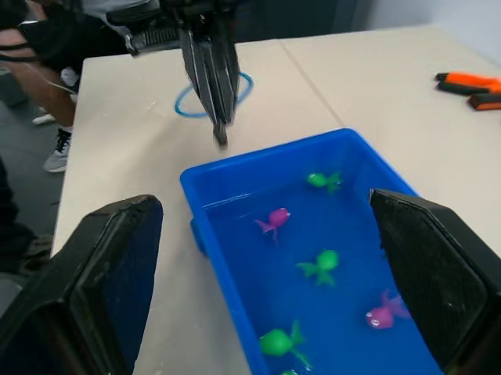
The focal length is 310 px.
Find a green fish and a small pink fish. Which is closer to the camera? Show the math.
Green fish: at (327, 261), depth ≈ 29.4 cm
Small pink fish: at (279, 216), depth ≈ 32.7 cm
Comparison: 29.4 < 32.7
Closer: green fish
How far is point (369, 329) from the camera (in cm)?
25.3
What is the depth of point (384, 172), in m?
0.312
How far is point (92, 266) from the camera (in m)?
0.057
